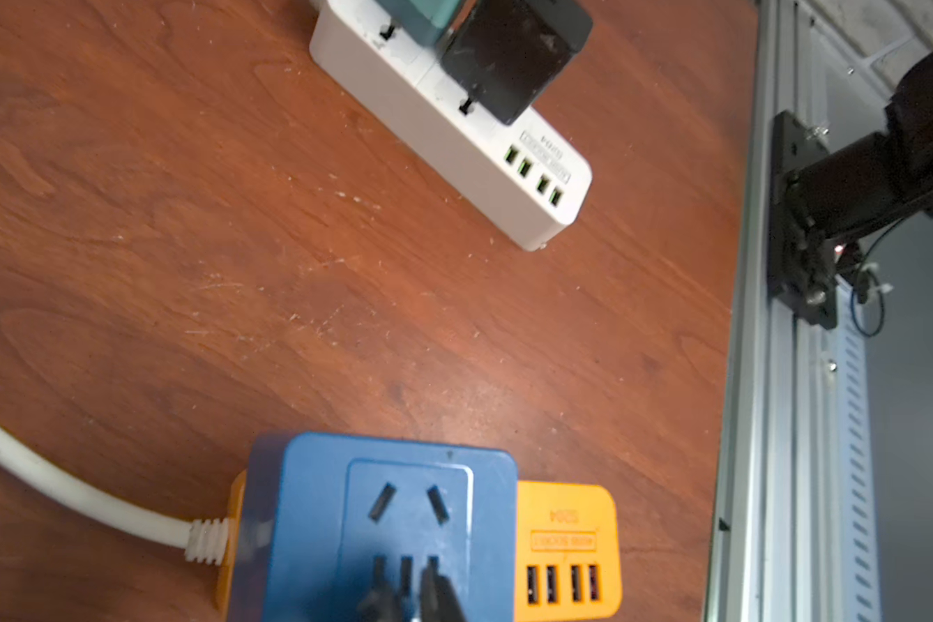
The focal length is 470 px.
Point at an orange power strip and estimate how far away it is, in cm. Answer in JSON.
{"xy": [565, 526], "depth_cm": 19.0}
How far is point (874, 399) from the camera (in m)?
0.38
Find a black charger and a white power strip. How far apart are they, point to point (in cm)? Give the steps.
Black charger: pixel (515, 32), depth: about 19.9 cm
White power strip: pixel (450, 125), depth: about 22.1 cm
Gap across the image: about 3.9 cm
Depth gap = 22.1 - 19.9 = 2.2 cm
Total distance = sqrt(gap across the image^2 + depth gap^2) = sqrt(3.9^2 + 2.2^2) = 4.5 cm
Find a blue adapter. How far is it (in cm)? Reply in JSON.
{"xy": [311, 547], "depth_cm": 8.5}
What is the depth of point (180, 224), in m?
0.18
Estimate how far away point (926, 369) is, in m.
0.43
